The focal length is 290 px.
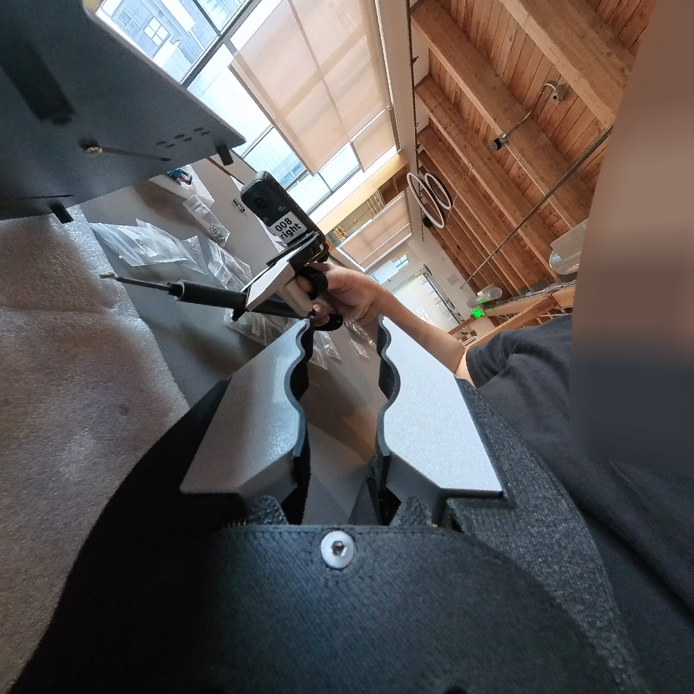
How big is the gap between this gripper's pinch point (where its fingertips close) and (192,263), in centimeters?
21.2

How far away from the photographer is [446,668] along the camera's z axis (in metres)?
0.04

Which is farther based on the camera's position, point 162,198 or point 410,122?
point 410,122

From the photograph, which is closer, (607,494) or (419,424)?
(419,424)

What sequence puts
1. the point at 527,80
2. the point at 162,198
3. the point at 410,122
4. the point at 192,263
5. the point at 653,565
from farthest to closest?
1. the point at 410,122
2. the point at 527,80
3. the point at 162,198
4. the point at 192,263
5. the point at 653,565

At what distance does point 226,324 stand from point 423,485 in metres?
0.25

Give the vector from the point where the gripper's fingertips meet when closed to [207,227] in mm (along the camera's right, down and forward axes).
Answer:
(-169, -131, 201)

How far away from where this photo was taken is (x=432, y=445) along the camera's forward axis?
0.238 feet

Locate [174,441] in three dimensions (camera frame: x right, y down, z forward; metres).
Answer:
(-0.044, 0.024, 0.074)

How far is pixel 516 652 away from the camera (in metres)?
0.04

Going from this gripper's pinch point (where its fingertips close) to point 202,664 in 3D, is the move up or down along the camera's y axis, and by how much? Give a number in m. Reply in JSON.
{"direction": "down", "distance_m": 0.057}

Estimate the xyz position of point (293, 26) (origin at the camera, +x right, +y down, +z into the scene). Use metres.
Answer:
(-0.566, -3.401, 3.094)

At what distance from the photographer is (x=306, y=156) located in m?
4.70

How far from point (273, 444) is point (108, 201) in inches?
10.94

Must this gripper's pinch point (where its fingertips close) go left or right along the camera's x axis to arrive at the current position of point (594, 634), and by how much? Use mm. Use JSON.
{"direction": "right", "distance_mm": 38}

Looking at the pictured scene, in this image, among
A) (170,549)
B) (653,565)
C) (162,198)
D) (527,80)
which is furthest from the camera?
(527,80)

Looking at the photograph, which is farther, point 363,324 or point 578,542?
point 363,324

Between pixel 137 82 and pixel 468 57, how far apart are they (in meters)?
4.86

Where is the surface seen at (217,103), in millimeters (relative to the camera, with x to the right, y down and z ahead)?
(-1543, -2903, 3467)

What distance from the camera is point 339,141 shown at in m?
4.82

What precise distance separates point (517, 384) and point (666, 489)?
0.15m

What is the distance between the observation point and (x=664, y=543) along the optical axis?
15.4cm

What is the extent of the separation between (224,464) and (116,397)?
11.8cm

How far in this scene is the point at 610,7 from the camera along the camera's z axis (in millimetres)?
2056

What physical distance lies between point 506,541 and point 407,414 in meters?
0.03

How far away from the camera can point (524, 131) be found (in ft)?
10.89

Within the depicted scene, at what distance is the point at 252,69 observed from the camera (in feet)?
10.62
